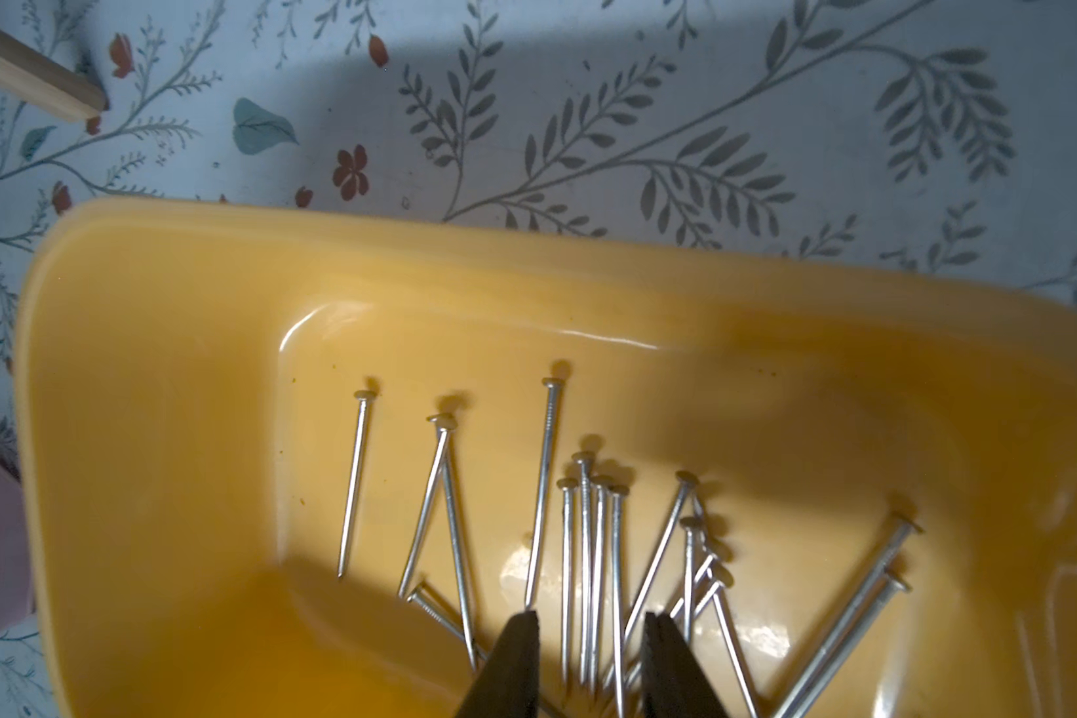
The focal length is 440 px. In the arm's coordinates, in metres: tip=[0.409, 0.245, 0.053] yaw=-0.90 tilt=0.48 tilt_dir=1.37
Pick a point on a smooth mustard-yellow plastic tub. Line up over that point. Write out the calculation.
Smooth mustard-yellow plastic tub: at (847, 395)
Where the gripper would land: (640, 552)
Offset right in the image ~ 0.052 m
Offset up in the image ~ 0.047 m
Image right, in the arm's axes = (cos(yaw), sin(yaw)) = (cos(-0.90), sin(-0.90)) = (0.622, -0.783)
Image up, in the arm's axes = (-sin(yaw), cos(yaw)) = (0.783, 0.622)
Move = offset right * image right + offset up * image up = 0.052 * (0.622, -0.783) + 0.047 * (0.783, 0.622) = (0.069, -0.011) m
Target = tip + move = (0.409, 0.245) + (0.069, -0.011) = (0.478, 0.234) m
Length of the move = sqrt(0.069**2 + (-0.011)**2) = 0.070 m
Lined up already (within 0.02 m)? 0.070 >= 0.02, so no
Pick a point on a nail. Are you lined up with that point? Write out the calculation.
Nail: at (366, 397)
Where the gripper would land: (640, 552)
Offset right in the image ~ -0.097 m
Offset up in the image ~ 0.040 m
Image right, in the arm's axes = (cos(yaw), sin(yaw)) = (cos(-0.90), sin(-0.90)) = (0.622, -0.783)
Image up, in the arm's axes = (-sin(yaw), cos(yaw)) = (0.783, 0.622)
Move = offset right * image right + offset up * image up = -0.097 * (0.622, -0.783) + 0.040 * (0.783, 0.622) = (-0.029, 0.101) m
Target = tip + move = (0.409, 0.245) + (-0.029, 0.101) = (0.380, 0.346) m
Length of the move = sqrt((-0.029)**2 + 0.101**2) = 0.105 m
Lined up (within 0.02 m)? 0.105 >= 0.02, so no
